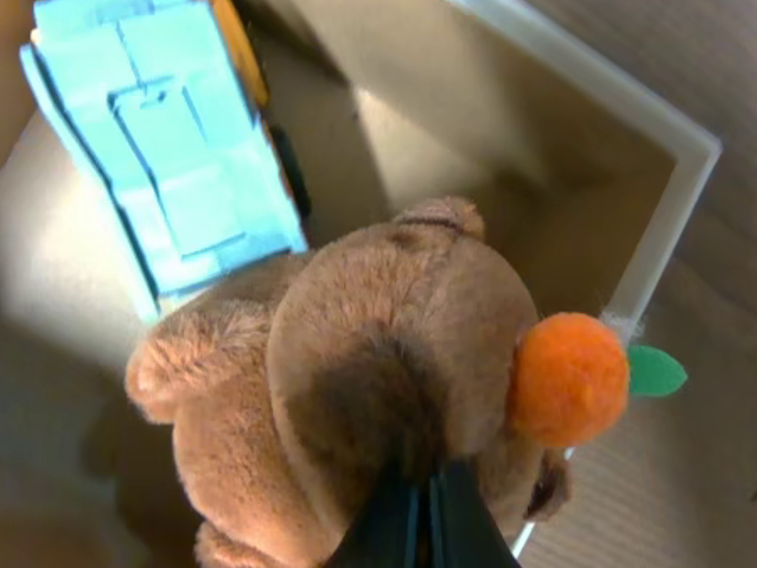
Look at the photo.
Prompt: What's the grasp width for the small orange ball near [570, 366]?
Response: 1.8 centimeters

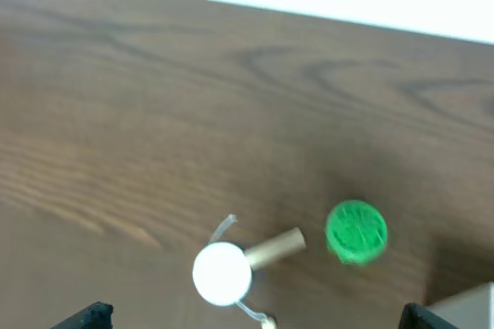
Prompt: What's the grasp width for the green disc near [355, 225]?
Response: 5.4 centimeters

